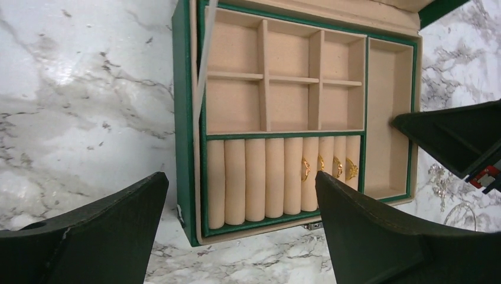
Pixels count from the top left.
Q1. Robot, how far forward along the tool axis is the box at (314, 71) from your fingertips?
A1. 10 centimeters

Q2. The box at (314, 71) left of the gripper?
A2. No

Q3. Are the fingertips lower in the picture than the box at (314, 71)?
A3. Yes

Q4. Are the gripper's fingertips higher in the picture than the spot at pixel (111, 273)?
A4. Yes

